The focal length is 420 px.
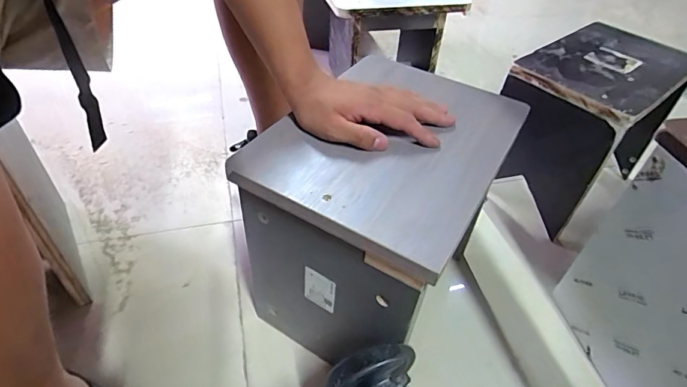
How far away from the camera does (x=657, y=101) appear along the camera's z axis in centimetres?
59.0

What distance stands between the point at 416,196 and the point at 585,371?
404mm

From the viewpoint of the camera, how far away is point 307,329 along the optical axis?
0.542m

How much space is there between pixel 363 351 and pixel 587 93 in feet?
1.572

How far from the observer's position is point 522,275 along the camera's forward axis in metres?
0.686

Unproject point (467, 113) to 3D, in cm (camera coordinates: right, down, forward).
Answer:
(14.5, -9.3, 49.1)

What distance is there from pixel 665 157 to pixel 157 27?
3.683 feet

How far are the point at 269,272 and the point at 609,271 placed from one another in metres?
0.432

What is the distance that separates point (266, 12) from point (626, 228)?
1.572ft

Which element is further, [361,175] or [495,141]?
[495,141]

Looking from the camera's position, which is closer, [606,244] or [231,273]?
[606,244]

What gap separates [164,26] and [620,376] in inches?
47.60

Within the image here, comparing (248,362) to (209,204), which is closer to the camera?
(248,362)

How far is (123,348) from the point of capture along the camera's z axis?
56.5cm

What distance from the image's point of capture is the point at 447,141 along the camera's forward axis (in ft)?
1.511

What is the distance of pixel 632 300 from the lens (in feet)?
1.660

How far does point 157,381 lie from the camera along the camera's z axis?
541 mm

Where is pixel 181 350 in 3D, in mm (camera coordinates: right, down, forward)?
(-221, 214, 572)

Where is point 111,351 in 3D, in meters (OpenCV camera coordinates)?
(-0.311, 0.211, 0.562)

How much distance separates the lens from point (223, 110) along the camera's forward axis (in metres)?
0.998

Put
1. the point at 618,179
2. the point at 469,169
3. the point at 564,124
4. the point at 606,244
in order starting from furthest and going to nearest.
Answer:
the point at 618,179 → the point at 564,124 → the point at 606,244 → the point at 469,169

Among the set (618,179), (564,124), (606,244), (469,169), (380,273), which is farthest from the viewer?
(618,179)

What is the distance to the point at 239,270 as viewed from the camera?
2.162ft
